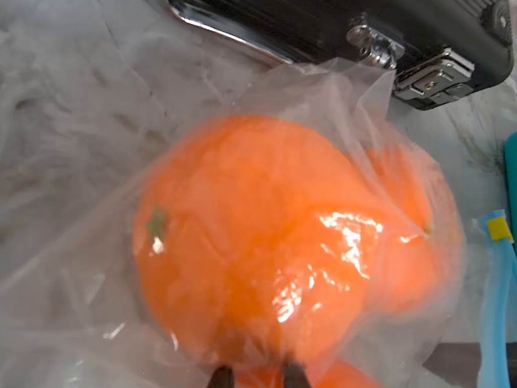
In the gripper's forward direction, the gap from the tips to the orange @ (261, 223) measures 13 millimetres.
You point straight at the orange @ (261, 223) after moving 0 millimetres right and 41 millimetres up.
